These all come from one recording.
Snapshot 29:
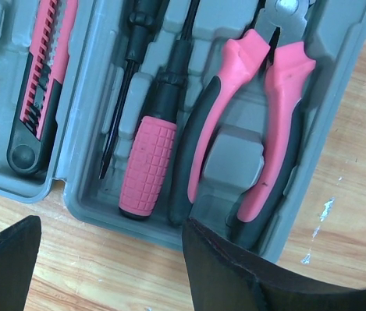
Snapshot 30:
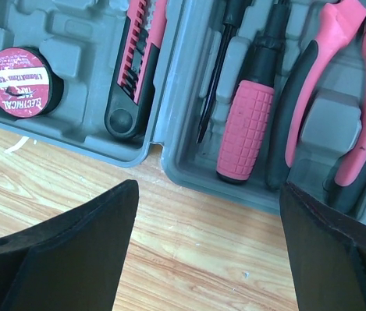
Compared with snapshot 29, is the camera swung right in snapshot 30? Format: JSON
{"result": "no"}
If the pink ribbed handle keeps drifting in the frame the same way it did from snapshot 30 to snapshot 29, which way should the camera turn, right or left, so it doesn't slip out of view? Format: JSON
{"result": "left"}
